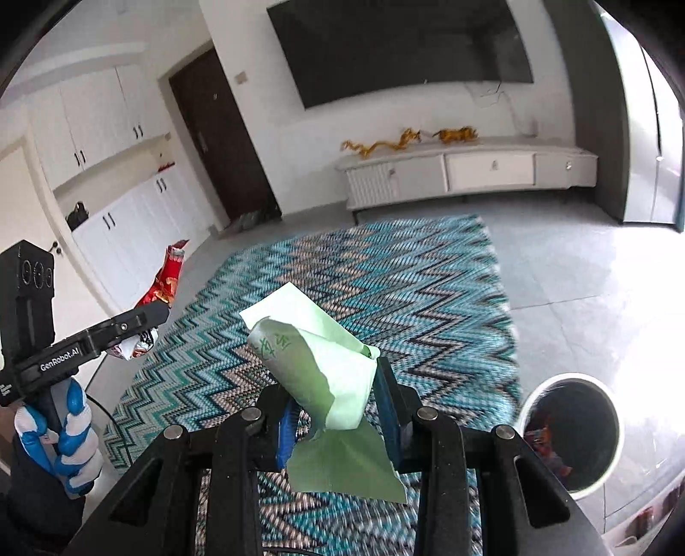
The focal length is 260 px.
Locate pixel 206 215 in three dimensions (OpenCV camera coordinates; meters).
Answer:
(-1.464, -0.922, 2.567)

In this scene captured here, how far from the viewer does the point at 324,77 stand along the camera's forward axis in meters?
1.203

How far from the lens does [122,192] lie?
1610 millimetres

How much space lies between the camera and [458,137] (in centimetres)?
126.9

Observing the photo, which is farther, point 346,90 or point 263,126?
point 263,126

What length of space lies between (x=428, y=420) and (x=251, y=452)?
0.054 m

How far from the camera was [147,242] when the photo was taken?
1.874 metres

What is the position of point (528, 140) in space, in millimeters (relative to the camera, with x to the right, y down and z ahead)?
(1238, -1024, 1143)

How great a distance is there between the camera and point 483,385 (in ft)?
0.708

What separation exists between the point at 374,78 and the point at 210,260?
6.244 ft

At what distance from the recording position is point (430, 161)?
4.247 ft

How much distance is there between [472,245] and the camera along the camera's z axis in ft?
1.245

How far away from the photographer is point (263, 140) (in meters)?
1.618

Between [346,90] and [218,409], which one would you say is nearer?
[218,409]

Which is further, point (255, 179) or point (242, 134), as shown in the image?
point (255, 179)

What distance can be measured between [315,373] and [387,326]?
0.245 metres

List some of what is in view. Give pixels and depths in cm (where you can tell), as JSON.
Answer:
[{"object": "bin", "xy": [574, 432]}, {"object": "rug", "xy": [385, 282], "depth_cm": 37.9}]

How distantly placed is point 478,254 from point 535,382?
540 mm
